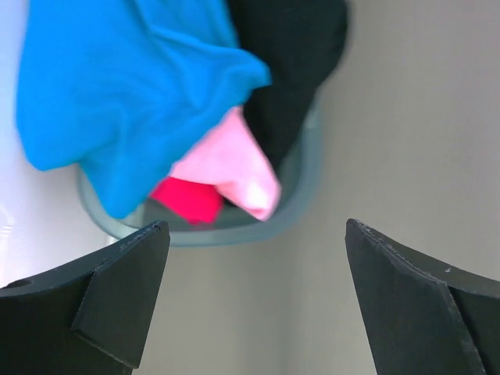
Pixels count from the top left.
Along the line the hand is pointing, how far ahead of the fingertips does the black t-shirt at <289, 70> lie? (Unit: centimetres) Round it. around 17 cm
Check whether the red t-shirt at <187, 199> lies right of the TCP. no
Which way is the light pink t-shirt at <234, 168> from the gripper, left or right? left
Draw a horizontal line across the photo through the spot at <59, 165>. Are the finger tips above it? no
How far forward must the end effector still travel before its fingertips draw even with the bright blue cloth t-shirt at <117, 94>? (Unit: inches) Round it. around 5 in
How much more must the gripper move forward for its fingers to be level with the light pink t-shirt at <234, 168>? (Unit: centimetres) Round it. around 11 cm
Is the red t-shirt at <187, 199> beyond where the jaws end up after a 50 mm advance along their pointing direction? yes
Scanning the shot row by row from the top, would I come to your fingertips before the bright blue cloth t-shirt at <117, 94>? no
